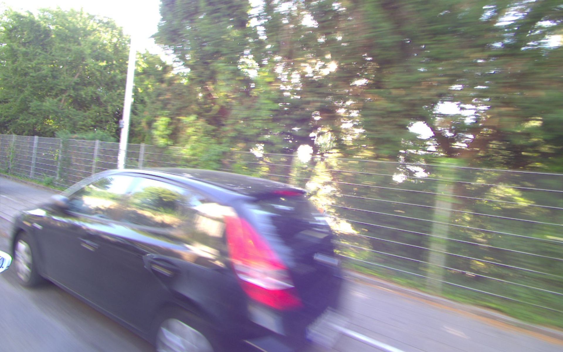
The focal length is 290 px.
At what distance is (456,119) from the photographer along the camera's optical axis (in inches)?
164

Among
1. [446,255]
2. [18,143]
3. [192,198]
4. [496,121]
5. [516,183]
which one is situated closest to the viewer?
[192,198]

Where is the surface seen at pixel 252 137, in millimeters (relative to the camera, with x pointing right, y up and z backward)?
(-643, 944, -6099)

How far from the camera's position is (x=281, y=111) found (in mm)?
5722

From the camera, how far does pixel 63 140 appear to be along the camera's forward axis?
10598mm

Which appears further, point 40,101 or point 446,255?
point 40,101

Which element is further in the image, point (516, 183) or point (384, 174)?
point (516, 183)

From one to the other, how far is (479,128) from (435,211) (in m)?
1.49

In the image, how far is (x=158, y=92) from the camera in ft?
25.3

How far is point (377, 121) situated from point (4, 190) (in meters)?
11.8

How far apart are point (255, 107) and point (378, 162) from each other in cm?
271

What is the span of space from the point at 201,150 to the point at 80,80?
1129 centimetres

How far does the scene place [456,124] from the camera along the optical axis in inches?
174

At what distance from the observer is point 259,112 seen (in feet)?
19.6

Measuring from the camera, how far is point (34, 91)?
508 inches

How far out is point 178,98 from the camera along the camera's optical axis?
7.68 metres

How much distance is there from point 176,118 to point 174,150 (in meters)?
0.79

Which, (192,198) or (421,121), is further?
(421,121)

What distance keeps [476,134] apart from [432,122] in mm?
673

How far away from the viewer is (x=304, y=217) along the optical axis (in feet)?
9.64

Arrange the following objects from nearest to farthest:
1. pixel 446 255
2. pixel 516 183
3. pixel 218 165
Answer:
1. pixel 446 255
2. pixel 218 165
3. pixel 516 183

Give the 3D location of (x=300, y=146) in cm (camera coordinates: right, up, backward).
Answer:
(39, 80, -644)

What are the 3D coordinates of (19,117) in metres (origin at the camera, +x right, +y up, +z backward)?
(-13.32, 3.23, -14.62)
